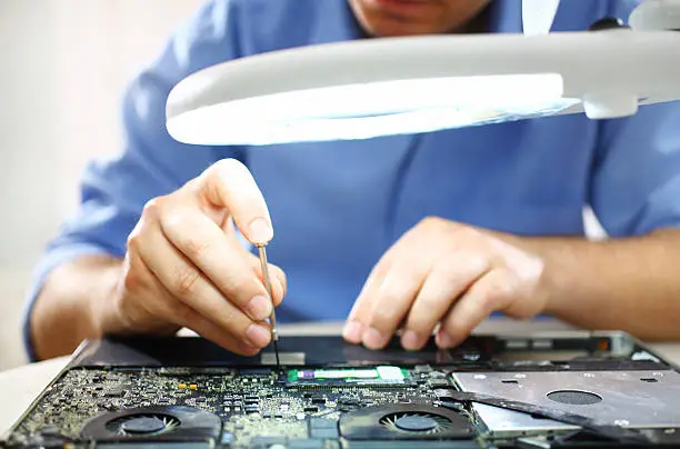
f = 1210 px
Prompt: length the screwdriver @ x=271, y=299 please
[centimetres] Roughly is fine. Reply in plain English.
Response: Tip to tip, the screwdriver @ x=271, y=299 measures about 8 centimetres.

Prompt: What distance is the cooling fan @ x=153, y=425 from the camera at (centimetres)? Roughly is fine. Reply in plain English.
Response: The estimated depth of the cooling fan @ x=153, y=425 from the camera is 64 centimetres.

Prompt: What is the maximum extent of the cooling fan @ x=153, y=425 (centimetres)? Roughly is fine. Reply in plain English.
Response: The estimated length of the cooling fan @ x=153, y=425 is 7 centimetres.

Prompt: Could you estimate how far the screwdriver @ x=271, y=299 is from the camera (centimetres)? Roughly is fine. Reply in plain English.
Response: Looking through the camera, the screwdriver @ x=271, y=299 is about 76 centimetres away.

